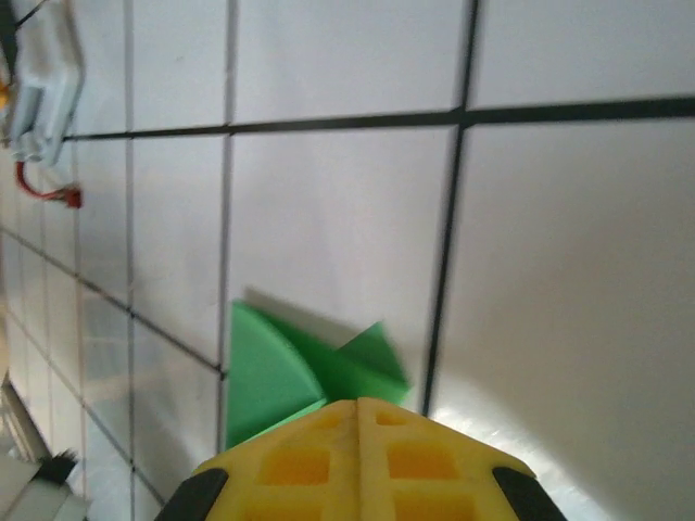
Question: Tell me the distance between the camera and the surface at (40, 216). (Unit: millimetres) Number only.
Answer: 379

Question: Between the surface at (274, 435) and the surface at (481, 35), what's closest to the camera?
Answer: surface at (274, 435)

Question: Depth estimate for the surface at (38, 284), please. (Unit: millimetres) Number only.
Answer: 406

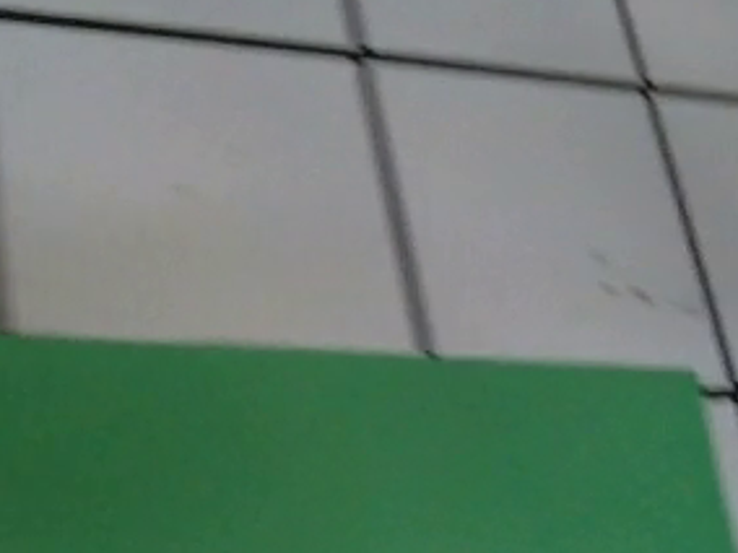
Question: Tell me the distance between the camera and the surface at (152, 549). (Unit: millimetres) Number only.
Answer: 201

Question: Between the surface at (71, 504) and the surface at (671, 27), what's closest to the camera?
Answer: surface at (71, 504)

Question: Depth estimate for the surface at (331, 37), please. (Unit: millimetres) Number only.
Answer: 280

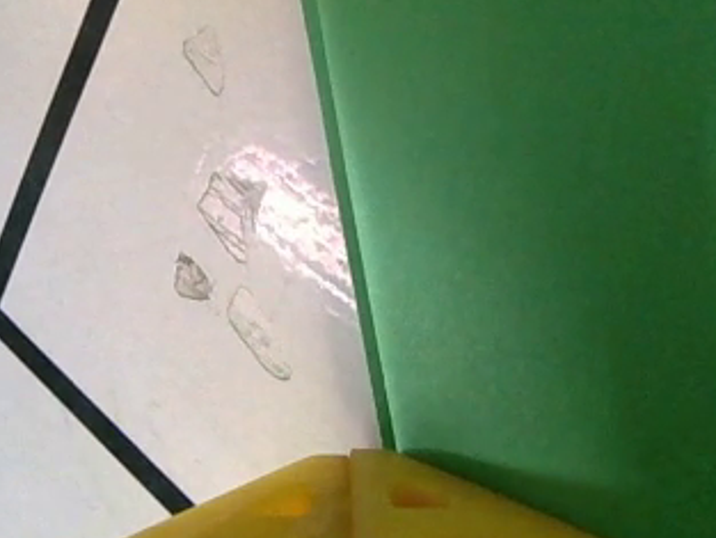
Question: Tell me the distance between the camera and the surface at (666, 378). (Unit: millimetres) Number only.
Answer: 80

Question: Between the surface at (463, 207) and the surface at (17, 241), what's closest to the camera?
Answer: surface at (463, 207)

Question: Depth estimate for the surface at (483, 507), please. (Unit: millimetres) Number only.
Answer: 79

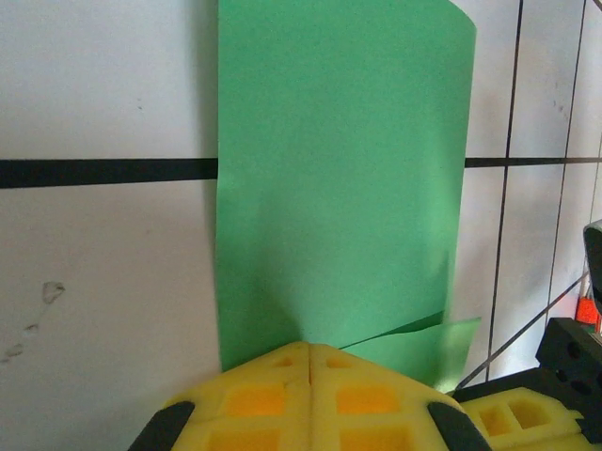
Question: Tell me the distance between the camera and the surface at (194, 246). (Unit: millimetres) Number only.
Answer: 72

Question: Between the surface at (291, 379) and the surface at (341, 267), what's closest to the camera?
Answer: surface at (291, 379)

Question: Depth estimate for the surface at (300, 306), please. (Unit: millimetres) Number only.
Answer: 91

